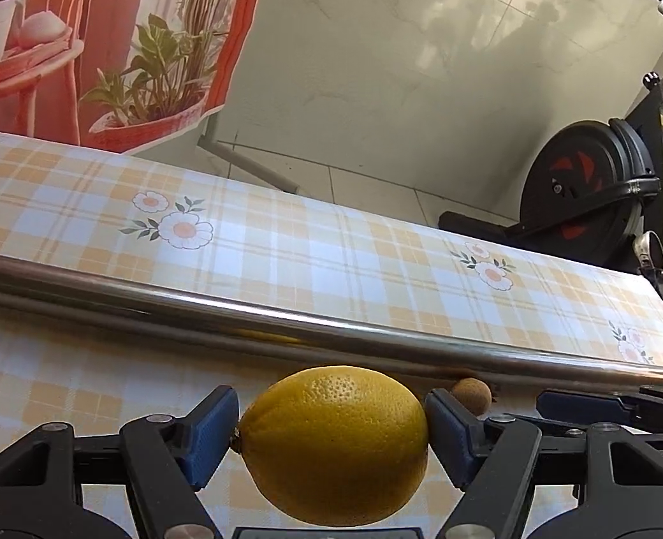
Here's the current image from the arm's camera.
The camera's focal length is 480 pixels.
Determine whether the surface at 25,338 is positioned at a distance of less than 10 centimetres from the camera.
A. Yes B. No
B
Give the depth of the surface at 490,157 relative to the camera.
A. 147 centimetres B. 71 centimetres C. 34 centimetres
A
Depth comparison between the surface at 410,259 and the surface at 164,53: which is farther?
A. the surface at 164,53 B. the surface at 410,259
A
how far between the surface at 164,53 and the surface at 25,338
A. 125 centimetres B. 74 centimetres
B
